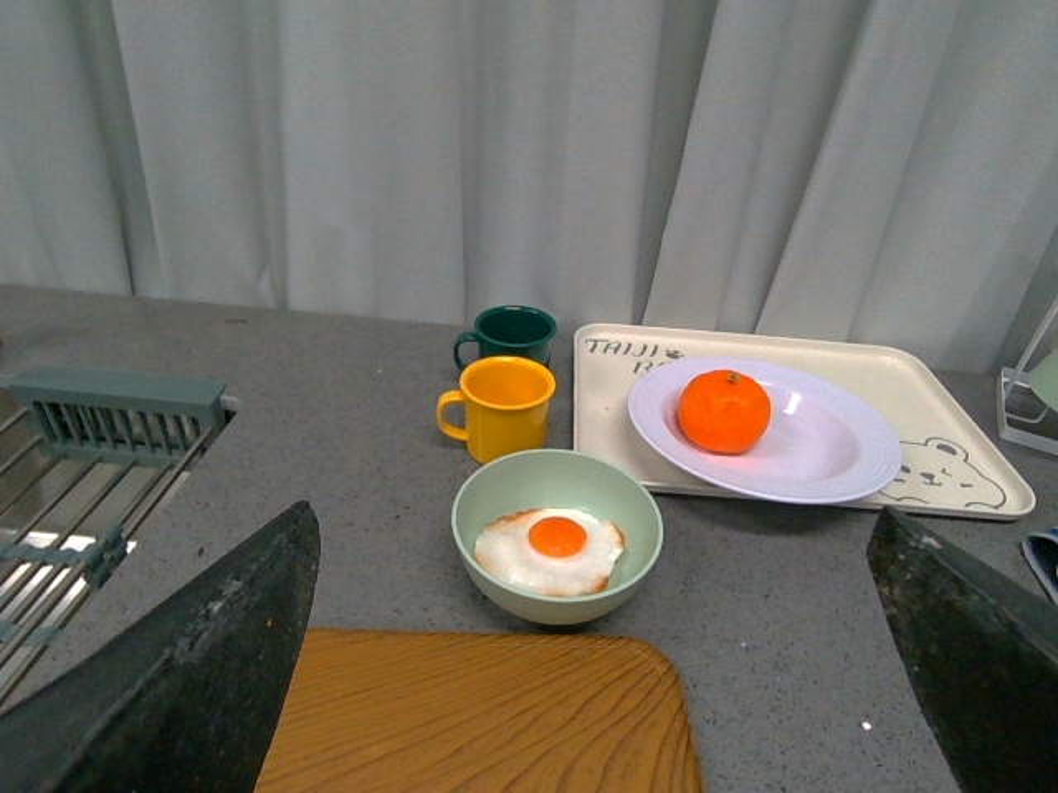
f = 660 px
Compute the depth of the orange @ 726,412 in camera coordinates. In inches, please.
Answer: ~21.2 in
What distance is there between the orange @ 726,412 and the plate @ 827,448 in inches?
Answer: ~4.9 in
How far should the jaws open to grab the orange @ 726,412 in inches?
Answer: ~3.0 in
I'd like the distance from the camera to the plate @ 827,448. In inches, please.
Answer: ~23.3 in
